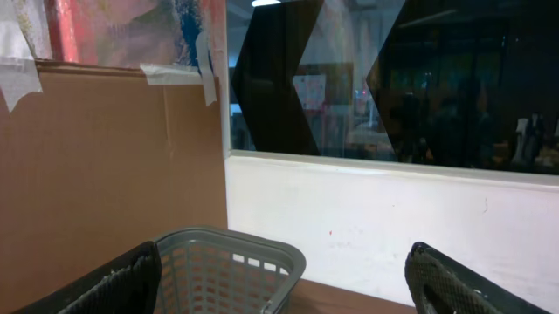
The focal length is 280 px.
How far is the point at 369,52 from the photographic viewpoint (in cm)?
71.7

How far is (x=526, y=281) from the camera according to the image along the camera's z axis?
0.638 meters

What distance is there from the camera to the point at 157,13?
0.620m

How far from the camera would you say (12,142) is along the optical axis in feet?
1.327

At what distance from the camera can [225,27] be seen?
2.766ft

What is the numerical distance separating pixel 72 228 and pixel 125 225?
0.342ft

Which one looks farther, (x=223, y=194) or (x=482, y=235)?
(x=223, y=194)

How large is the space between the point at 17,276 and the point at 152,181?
26.9 centimetres

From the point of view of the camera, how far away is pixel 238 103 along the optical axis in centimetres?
89.3

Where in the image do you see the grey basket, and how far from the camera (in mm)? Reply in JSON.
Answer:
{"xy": [219, 235], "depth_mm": 571}

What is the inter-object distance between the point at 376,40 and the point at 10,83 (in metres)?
0.718

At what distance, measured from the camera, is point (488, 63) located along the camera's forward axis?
2.054ft

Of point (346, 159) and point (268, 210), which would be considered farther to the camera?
point (268, 210)

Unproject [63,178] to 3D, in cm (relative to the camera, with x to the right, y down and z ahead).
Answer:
(-36.4, 3.5, 46.9)

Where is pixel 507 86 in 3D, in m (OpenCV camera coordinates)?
(0.500, -0.156, 0.622)

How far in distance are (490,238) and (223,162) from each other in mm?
726

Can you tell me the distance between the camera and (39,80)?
1.410 ft

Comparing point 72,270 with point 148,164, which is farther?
point 148,164
